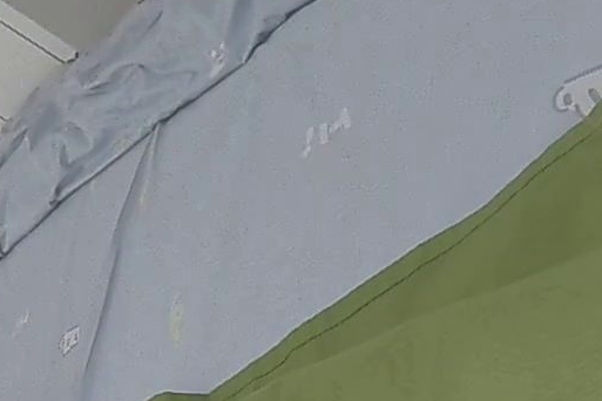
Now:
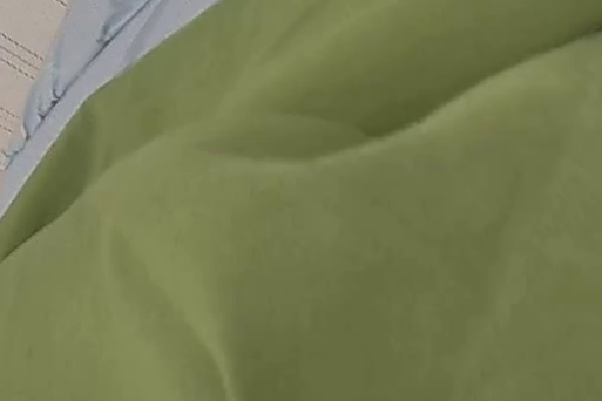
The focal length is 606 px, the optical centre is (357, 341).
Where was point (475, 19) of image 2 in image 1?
out of view
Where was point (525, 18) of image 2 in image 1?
out of view
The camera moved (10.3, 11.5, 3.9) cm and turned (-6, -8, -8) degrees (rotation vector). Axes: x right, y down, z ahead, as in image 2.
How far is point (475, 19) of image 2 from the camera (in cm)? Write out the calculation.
Match in image 1: out of view, so can't triangulate
Depth by eye ≈ 13.2 cm
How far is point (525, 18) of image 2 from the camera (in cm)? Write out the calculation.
Match in image 1: out of view, so can't triangulate
Depth by eye ≈ 12.9 cm
